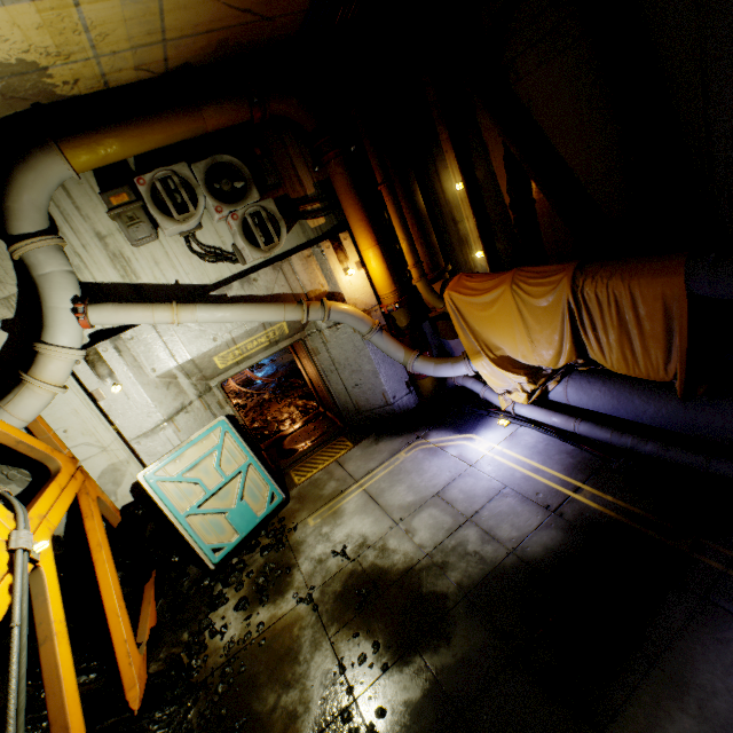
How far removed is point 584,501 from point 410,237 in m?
4.98

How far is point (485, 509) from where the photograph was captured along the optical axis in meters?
5.04

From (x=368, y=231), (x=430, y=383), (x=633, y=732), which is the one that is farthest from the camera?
(x=430, y=383)

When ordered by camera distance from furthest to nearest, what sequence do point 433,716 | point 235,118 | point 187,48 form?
1. point 235,118
2. point 187,48
3. point 433,716

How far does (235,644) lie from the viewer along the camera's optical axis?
187 inches

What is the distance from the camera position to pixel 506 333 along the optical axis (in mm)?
6090

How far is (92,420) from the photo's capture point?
6121 mm

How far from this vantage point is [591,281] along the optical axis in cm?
451

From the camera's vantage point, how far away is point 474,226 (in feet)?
24.0

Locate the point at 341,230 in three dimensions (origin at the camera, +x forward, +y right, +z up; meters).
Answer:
(7.48, -0.50, 2.77)

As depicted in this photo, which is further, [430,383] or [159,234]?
[430,383]

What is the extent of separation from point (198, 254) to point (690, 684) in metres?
7.83

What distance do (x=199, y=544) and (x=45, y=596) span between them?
2137 millimetres

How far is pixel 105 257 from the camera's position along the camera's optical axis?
5.88 m

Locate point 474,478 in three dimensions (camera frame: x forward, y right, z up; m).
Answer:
(5.63, 1.66, -1.72)

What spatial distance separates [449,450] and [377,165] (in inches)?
203

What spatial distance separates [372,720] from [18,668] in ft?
10.2

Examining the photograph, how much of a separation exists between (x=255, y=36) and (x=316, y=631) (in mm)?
8467

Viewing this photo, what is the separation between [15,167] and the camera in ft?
15.8

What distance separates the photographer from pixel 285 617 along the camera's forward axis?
479cm

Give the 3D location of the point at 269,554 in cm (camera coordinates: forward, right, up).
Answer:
(598, -158, -307)

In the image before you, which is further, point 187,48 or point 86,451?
point 86,451
